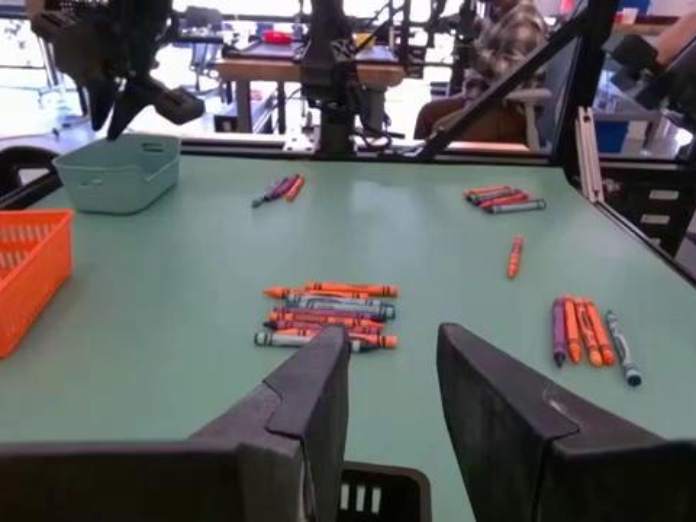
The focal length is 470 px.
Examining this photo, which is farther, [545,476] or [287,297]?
[287,297]

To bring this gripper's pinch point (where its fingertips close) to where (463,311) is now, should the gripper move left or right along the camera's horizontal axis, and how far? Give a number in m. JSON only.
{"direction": "right", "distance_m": 0.093}

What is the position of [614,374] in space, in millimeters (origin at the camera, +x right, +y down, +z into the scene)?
(204, 87, 355)

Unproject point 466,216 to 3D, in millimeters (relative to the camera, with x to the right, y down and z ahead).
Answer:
(149, -56, 594)

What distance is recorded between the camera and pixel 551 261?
1.647 feet

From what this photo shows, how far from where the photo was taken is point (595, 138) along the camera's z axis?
2.253ft

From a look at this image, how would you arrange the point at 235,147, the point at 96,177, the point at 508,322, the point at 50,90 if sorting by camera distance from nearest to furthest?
the point at 508,322 < the point at 96,177 < the point at 235,147 < the point at 50,90

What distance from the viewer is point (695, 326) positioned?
0.41m

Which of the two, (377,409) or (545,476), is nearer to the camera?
(545,476)

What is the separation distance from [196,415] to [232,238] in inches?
9.94

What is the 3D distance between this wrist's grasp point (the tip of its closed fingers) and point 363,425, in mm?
217

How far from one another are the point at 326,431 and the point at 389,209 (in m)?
0.55

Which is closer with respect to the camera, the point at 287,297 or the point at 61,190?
the point at 287,297

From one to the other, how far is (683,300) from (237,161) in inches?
24.36

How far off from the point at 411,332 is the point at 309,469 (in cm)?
34.4

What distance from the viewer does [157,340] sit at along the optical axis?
374 mm

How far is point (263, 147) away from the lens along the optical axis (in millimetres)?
785

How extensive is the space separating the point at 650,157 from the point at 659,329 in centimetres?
50.6

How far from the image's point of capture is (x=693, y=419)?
323 millimetres

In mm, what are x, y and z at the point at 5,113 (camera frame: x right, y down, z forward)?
(-2620, -1123, 3564)

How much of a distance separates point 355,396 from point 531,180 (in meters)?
0.53

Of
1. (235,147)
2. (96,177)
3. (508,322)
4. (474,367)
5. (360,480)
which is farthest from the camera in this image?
(235,147)

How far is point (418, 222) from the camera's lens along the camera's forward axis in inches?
22.70

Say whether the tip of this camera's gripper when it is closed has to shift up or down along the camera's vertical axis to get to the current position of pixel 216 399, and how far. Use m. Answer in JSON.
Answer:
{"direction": "down", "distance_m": 0.076}

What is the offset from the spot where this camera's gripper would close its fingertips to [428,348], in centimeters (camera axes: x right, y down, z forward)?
(5.4, 5.0, 26.7)

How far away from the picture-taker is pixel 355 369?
0.35 metres

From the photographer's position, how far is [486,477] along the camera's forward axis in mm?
77
